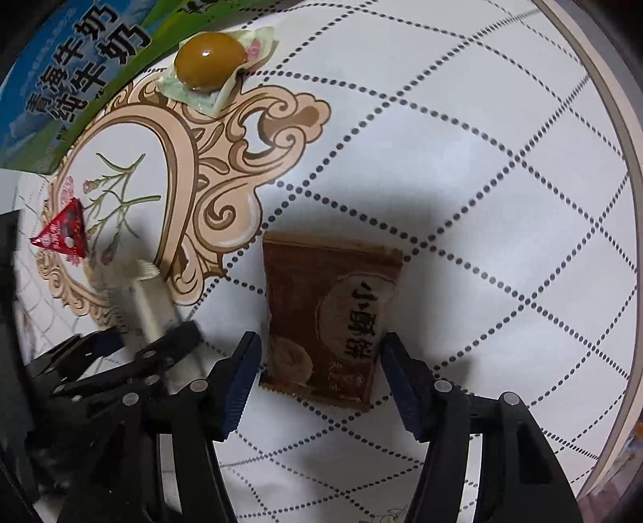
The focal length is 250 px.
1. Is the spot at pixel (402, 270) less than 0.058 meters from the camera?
no
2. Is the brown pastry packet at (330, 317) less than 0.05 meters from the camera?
no
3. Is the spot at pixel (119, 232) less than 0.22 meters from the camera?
yes
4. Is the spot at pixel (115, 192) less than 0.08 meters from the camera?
no
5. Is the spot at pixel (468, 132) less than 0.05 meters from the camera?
no
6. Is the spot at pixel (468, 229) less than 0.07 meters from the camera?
no
